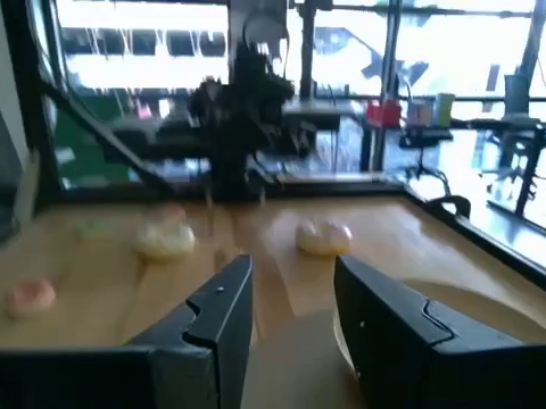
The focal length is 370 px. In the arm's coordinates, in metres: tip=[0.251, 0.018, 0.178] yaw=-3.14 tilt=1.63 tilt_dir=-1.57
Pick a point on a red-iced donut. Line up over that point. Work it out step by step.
Red-iced donut: pixel (32, 297)
Going straight down, the gripper lands: below the picture
Error right in the picture ≈ -0.262 m
Error up in the picture ≈ 0.250 m
Picture right, in the arm's axes = (cos(yaw), sin(yaw)) = (cos(-3.14), sin(-3.14)) = (-1.000, -0.002)
Picture up, in the arm's axes = (-sin(yaw), cos(yaw)) = (0.002, -1.000)
Move = error right × picture right + error up × picture up = -0.262 × (-1.000, -0.002) + 0.250 × (0.002, -1.000) = (0.263, -0.249) m
Goal = tip + move = (0.251, 0.018) + (0.263, -0.249) = (0.514, -0.231) m
Distance to move = √(0.263² + (-0.249)²) = 0.362 m
Lined up to begin with (within 0.02 m)? 0.362 ≥ 0.02, so no
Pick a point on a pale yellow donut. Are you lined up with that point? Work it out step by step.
Pale yellow donut: pixel (322, 234)
Going straight down, the gripper lands: below the picture
Error right in the picture ≈ 0.074 m
Error up in the picture ≈ 0.402 m
Picture right, in the arm's axes = (cos(yaw), sin(yaw)) = (cos(-3.14), sin(-3.14)) = (-1.000, -0.002)
Picture up, in the arm's axes = (-sin(yaw), cos(yaw)) = (0.002, -1.000)
Move = error right × picture right + error up × picture up = 0.074 × (-1.000, -0.002) + 0.402 × (0.002, -1.000) = (-0.073, -0.402) m
Goal = tip + move = (0.251, 0.018) + (-0.073, -0.402) = (0.178, -0.384) m
Distance to move = √((-0.073)² + (-0.402)²) = 0.409 m
Lined up (within 0.02 m)? 0.409 ≥ 0.02, so no
